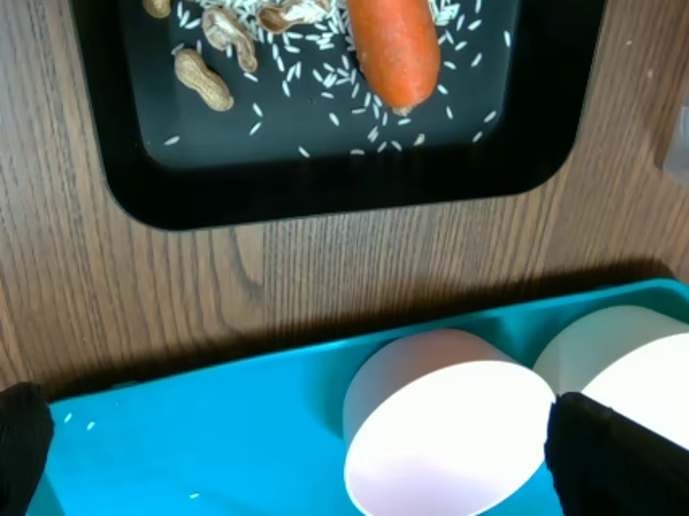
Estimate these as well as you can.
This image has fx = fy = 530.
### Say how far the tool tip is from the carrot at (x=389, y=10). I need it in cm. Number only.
14.8

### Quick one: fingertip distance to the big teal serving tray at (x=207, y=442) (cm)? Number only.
23.1

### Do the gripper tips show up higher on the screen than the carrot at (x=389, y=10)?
no

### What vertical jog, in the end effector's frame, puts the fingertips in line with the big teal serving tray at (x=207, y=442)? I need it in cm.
down by 17.2

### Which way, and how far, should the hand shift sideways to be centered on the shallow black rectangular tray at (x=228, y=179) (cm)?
left by 3.1

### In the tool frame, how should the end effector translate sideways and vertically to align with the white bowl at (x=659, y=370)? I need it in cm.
right by 19.5, down by 12.1

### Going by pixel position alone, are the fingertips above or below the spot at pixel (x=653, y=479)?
above

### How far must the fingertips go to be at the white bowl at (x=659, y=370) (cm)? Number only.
27.3

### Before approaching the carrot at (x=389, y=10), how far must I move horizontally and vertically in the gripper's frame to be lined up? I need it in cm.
right by 3.2, up by 6.0

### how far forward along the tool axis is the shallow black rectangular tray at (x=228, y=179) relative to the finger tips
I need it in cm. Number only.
14.4

